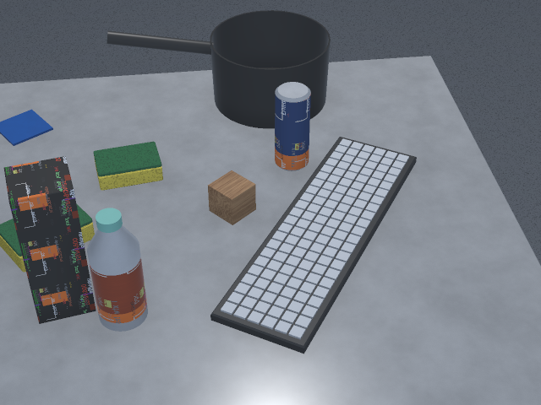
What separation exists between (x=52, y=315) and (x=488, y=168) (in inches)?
27.38

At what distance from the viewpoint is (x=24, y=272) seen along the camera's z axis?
1.188 metres

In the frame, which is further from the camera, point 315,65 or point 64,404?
point 315,65

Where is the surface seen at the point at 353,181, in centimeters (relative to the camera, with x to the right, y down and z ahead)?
(12.5, -3.1, 132.0)

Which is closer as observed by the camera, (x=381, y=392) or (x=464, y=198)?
(x=381, y=392)

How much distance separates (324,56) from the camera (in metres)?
1.422

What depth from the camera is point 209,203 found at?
4.198 feet

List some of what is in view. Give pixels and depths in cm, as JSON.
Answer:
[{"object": "sponge", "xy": [128, 165], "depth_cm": 132.0}, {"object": "bottle", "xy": [117, 273], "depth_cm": 104.3}]

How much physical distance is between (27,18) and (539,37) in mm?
1940

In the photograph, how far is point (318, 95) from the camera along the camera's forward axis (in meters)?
1.459

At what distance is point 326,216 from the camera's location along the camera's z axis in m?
1.255

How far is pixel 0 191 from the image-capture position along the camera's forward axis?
52.18 inches

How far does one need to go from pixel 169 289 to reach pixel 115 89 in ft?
1.688

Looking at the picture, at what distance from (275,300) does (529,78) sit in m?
2.168

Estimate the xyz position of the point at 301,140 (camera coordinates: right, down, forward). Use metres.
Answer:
(0.047, -0.094, 1.325)

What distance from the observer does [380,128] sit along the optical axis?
1.452 m

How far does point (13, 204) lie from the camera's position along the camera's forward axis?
99.1cm

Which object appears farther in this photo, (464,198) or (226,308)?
(464,198)
